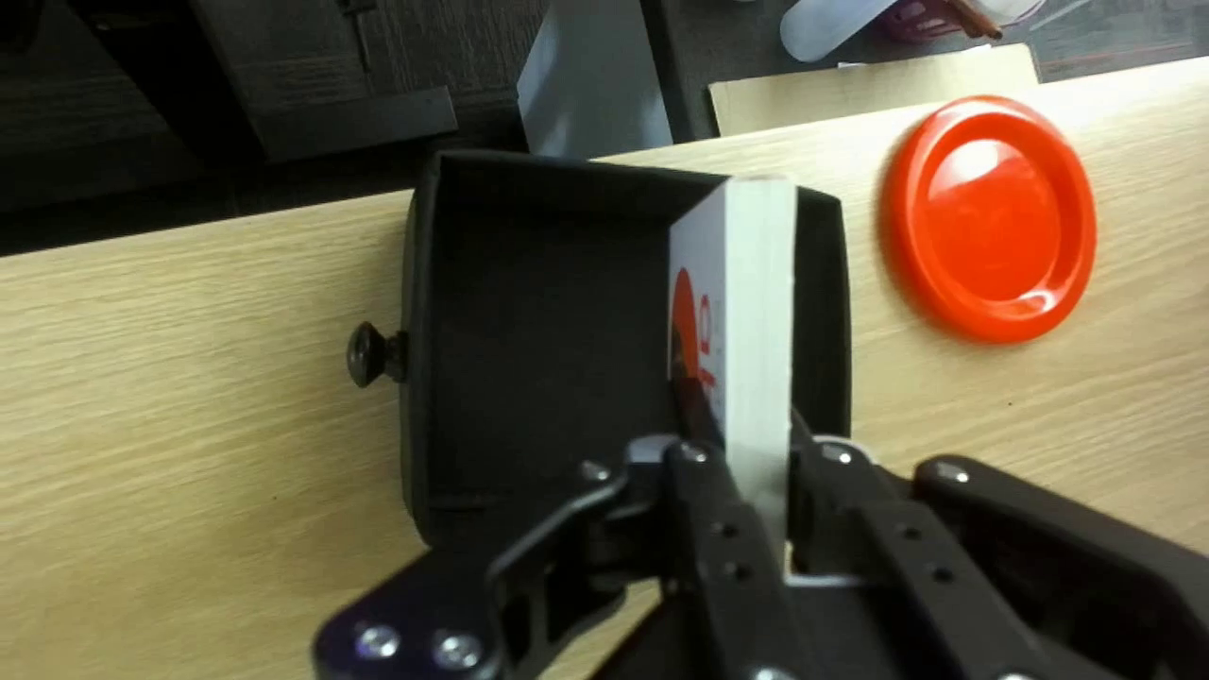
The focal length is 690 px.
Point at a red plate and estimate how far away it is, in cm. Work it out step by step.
Location: (992, 216)
Edges: (987, 96), (987, 343)
Size in the image = 343 - 96 = 247 px
Actual size: about 13.3 cm
Distance from the camera = focal length * actual size / size in the image = 690 * 13.3 / 247 = 37.2 cm
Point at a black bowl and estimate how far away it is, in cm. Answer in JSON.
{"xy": [547, 331], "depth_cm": 29.8}
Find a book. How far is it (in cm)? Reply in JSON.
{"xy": [759, 312], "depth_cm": 13.4}
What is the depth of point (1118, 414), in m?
0.40
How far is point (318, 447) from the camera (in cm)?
27.3
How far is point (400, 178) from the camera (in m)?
1.02
